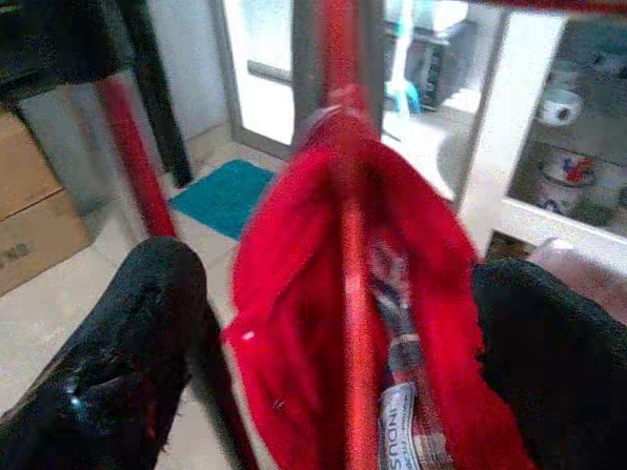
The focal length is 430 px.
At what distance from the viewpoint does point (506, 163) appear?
0.597 metres

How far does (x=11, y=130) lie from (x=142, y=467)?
1.210 m

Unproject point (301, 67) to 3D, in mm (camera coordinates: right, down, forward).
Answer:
(-28, -395, 999)

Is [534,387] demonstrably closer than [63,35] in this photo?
Yes

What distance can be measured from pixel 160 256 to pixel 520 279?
0.240 feet

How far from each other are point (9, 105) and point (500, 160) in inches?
46.80

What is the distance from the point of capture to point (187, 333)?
3.28 inches

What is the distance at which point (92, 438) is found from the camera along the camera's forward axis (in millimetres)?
58

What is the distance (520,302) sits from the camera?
8.5 centimetres

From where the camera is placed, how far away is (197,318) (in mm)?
91

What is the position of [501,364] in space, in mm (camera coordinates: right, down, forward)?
(39, 27, 90)

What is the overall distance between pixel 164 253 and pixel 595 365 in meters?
0.079

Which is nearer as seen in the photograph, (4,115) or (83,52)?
(83,52)

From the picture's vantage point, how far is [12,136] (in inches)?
39.79

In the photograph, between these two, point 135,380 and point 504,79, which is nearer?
point 135,380

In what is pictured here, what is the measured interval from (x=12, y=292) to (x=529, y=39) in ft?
4.306

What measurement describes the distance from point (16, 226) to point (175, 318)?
4.152 ft

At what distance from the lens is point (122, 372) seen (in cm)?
6.2

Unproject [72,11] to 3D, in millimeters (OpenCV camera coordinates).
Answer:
(-63, -58, 109)

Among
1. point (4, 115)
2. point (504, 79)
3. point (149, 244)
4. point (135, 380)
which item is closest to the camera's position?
point (135, 380)

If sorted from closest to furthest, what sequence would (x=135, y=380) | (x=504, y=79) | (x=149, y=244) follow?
1. (x=135, y=380)
2. (x=149, y=244)
3. (x=504, y=79)

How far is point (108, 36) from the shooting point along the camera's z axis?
0.384 ft

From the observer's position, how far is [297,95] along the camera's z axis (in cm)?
105.7
